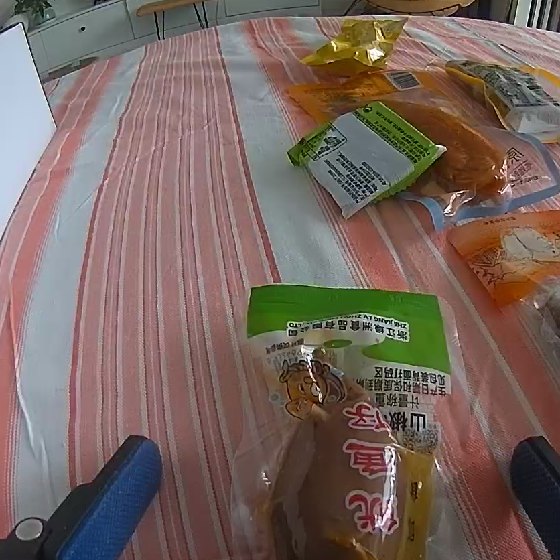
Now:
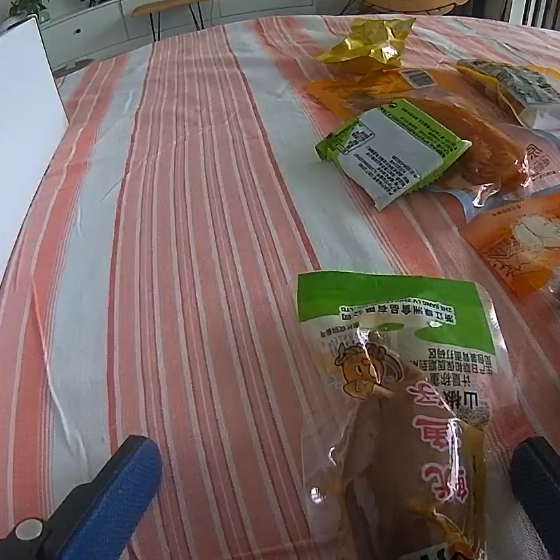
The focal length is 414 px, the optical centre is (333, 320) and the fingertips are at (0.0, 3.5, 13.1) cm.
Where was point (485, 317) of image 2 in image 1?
[443, 335]
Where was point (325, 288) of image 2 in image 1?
[277, 302]
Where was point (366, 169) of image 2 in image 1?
[335, 176]
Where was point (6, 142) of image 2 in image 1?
out of view
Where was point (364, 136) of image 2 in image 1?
[335, 142]
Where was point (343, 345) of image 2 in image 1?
[286, 362]
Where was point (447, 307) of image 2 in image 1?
[401, 323]
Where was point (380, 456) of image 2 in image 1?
[310, 479]
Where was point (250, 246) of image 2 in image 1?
[213, 255]
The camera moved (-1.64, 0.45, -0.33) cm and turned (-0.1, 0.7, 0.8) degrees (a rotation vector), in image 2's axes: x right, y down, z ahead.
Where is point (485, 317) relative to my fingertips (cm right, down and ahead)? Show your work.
Match in image 1: (443, 335)
Lens distortion: too large to triangulate
Depth by eye ≈ 12.4 cm
Right of the camera ≈ 4.8 cm
Down from the camera ≈ -0.1 cm
Offset = (right, down, depth) - fingertips = (4.8, -0.1, 12.4) - (0.0, 3.5, 13.1) = (4.8, -3.6, -0.7) cm
Would the fingertips close on that exact spot? no
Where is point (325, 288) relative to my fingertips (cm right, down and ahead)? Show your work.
Match in image 1: (277, 302)
Lens distortion: small
Without the rotation = (277, 302) rotated by (0.1, -0.7, -0.8) degrees = (272, 302)
Disparity in x = 272 - 325 = -53 px
Pixels from centre = 272 - 333 = -61 px
Depth = (focal length × move right - pixels from centre × move ahead) / disparity = (414 × (-1.64) - (-61) × (-0.33)) / (-53) = (-678.96 - 20.13) / (-53) = -699.09 / (-53) = 13.2 cm
Right of the camera = (x - centre x) × depth / focal length = (325 - 333) × 13.2 / 414 = -0.3 cm
Down from the camera = (y - centre y) × depth / focal length = (288 - 320) × 13.2 / 414 = -1.0 cm
Offset = (right, down, depth) - fingertips = (-0.3, -1.0, 13.2) - (0.0, 3.5, 13.1) = (-0.3, -4.5, 0.1) cm
Would the fingertips close on that exact spot? no
